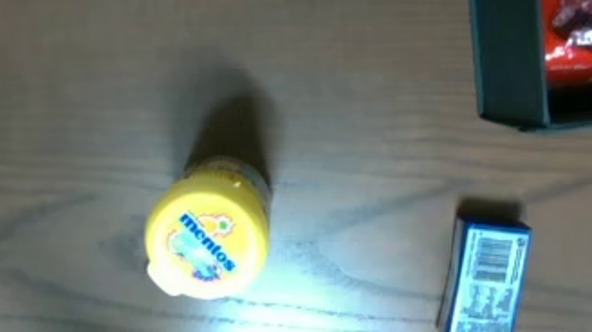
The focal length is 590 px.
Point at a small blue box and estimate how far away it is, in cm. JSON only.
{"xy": [490, 244], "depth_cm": 33.0}
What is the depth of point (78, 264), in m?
0.358
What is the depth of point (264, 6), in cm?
33.3
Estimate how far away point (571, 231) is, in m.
0.351
